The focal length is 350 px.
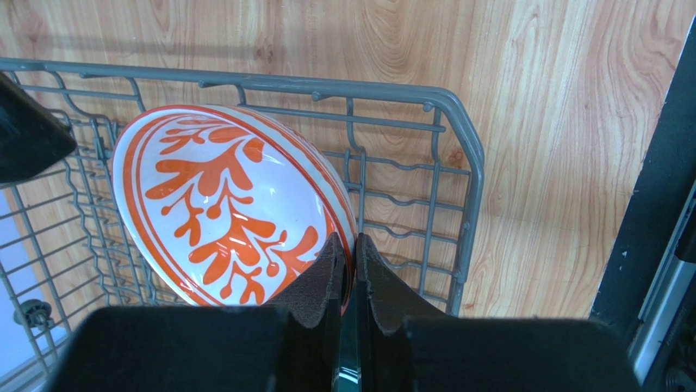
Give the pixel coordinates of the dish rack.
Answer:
(458, 122)

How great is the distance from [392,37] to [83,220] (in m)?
0.423

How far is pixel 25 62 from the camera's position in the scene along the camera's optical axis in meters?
0.254

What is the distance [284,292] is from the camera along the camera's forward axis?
8.6cm

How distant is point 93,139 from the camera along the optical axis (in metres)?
0.372

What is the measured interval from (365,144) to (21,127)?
0.234 m

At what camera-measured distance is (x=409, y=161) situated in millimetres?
276

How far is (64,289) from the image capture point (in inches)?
20.33

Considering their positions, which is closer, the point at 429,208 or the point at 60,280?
the point at 429,208

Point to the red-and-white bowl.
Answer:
[221,204]

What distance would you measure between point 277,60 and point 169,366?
28.5 cm

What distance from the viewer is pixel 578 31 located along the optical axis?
0.212 meters

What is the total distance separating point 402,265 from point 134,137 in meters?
0.219

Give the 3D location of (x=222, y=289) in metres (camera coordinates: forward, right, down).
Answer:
(0.186, -0.069, 0.048)

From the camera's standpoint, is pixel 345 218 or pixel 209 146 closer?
pixel 345 218

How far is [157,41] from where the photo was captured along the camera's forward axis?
0.313 m

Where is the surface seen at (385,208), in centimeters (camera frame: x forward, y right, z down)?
(29.7, 2.7, 0.7)

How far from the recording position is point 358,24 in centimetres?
25.2

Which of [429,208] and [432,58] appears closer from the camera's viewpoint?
[432,58]
